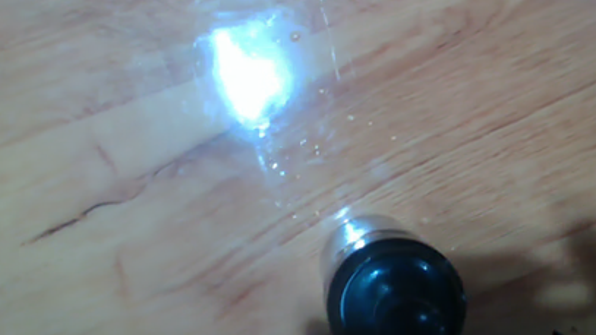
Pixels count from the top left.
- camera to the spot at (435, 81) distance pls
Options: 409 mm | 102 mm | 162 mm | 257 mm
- 409 mm
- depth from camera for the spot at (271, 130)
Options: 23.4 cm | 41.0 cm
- 41.0 cm
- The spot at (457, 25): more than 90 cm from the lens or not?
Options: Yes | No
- No
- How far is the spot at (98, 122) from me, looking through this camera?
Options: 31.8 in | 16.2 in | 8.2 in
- 16.2 in
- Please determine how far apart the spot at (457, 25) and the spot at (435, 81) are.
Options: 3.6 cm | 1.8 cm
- 3.6 cm
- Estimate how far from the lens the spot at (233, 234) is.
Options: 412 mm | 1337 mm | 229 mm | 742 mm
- 412 mm
